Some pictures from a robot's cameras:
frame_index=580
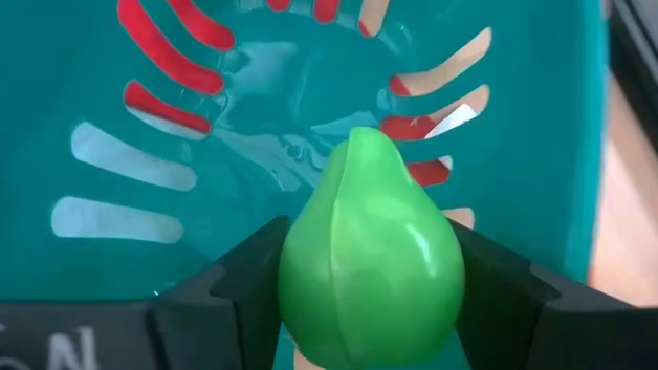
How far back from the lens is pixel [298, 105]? 0.188 m
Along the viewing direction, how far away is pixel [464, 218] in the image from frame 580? 0.134 m
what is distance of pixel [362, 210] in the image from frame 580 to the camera 0.074 m
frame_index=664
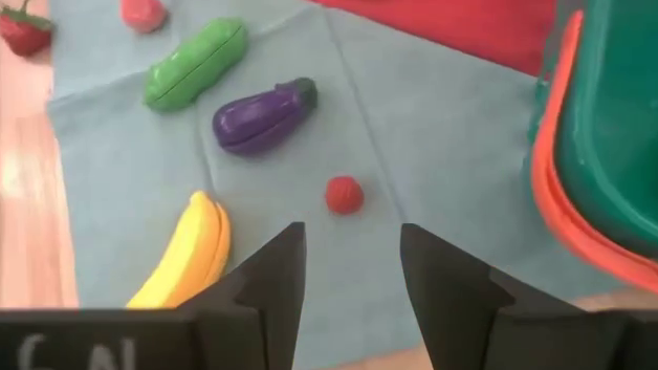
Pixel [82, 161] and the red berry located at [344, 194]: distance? 0.206 m
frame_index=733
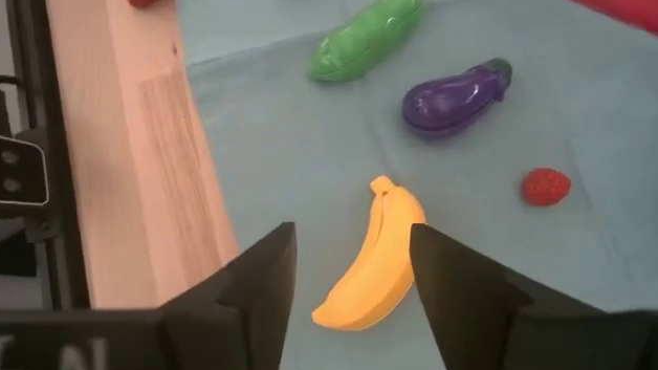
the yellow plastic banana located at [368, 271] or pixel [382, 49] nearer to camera the yellow plastic banana located at [368, 271]
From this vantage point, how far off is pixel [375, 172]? 0.218 m
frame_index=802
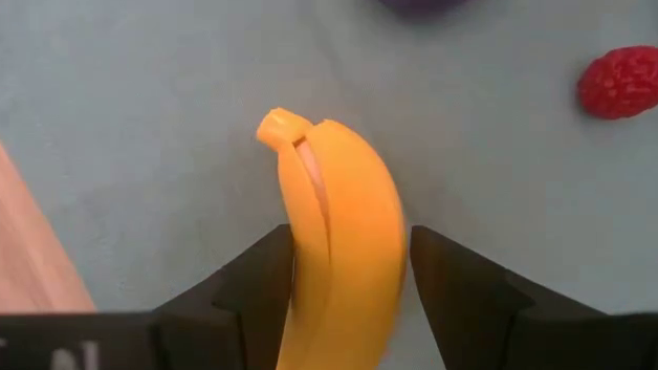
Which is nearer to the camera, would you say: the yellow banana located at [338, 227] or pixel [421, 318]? the yellow banana located at [338, 227]
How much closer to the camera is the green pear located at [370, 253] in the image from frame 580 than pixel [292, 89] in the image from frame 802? 0.045 m
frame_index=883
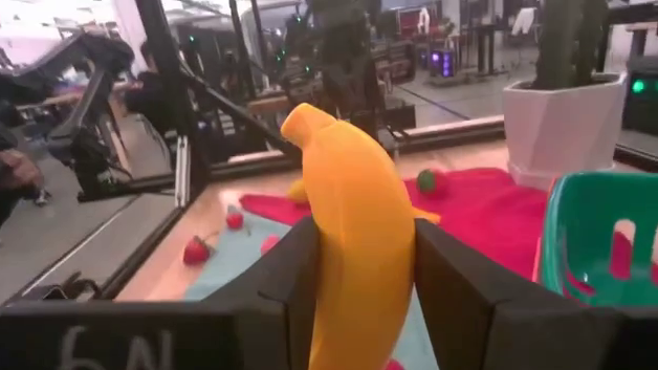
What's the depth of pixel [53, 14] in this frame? 2.522 m
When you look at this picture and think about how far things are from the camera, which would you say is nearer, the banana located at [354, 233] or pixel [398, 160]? the banana located at [354, 233]
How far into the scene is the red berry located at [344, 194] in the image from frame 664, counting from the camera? 0.199 m
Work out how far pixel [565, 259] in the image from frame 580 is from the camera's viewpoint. 0.086 m
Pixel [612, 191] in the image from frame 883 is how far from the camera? 0.297 m
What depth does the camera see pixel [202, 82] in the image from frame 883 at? 0.659 m
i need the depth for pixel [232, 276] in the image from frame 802 0.068 m
